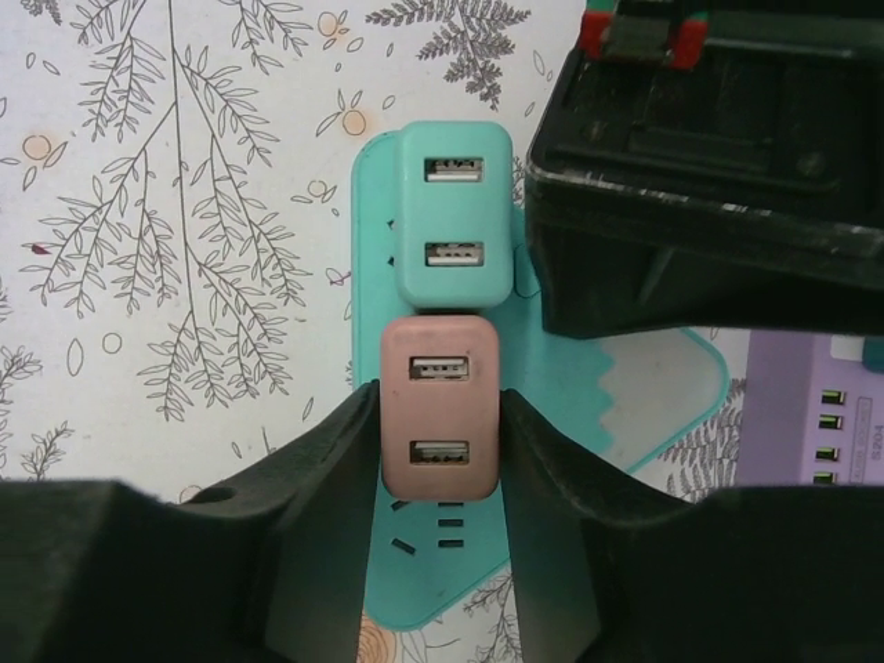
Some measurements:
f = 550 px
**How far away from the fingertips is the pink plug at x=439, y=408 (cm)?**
3.4

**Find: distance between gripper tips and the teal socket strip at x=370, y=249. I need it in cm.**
5.2

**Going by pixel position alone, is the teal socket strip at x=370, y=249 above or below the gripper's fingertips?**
above

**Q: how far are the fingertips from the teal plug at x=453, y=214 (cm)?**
5.5

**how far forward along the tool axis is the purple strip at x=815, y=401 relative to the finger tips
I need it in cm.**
3.0

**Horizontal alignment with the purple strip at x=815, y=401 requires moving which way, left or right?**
right

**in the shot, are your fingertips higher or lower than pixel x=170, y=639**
higher

